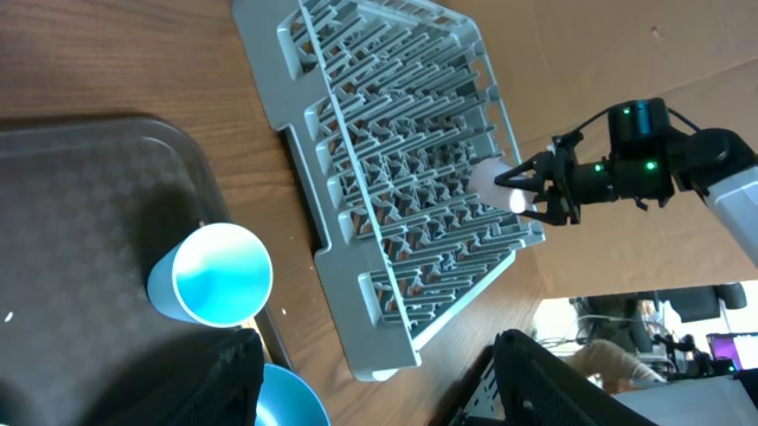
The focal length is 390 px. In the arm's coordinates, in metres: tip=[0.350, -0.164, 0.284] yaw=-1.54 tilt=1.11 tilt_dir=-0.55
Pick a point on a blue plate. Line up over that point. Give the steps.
Blue plate: at (290, 407)
Where the gripper would land: (82, 360)
Error right in the picture ~ 0.167 m
Error up in the picture ~ -0.038 m
Picture right, in the arm's axes = (cos(yaw), sin(yaw)) = (cos(-1.54), sin(-1.54)) = (0.031, -1.000)
Picture up, in the arm's axes = (-sin(yaw), cos(yaw)) = (1.000, 0.031)
Move = error right * picture right + error up * picture up = 0.167 * (0.031, -1.000) + (-0.038) * (1.000, 0.031) = (-0.033, -0.168) m
New position = tip + move = (0.350, -0.164) + (-0.033, -0.168) = (0.317, -0.332) m
Length of the move = sqrt((-0.033)**2 + (-0.168)**2) = 0.171 m
Already lined up (within 0.02 m)? 0.171 >= 0.02, so no
